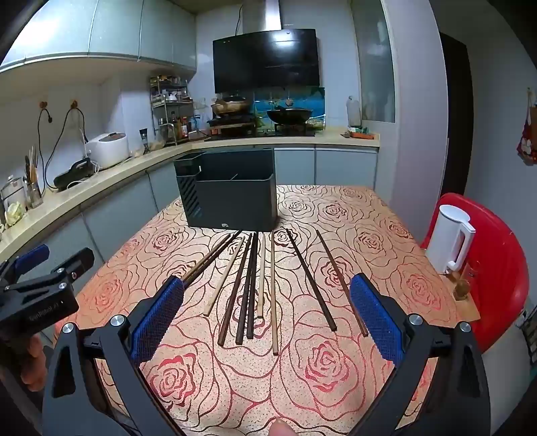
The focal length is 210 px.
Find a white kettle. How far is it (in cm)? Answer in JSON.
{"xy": [439, 249], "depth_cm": 53.4}
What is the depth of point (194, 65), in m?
1.41
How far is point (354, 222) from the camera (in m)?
0.44
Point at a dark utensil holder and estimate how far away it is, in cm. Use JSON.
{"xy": [226, 189], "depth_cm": 40.4}
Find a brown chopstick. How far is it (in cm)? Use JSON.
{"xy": [327, 314], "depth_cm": 23.8}
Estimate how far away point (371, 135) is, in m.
1.08
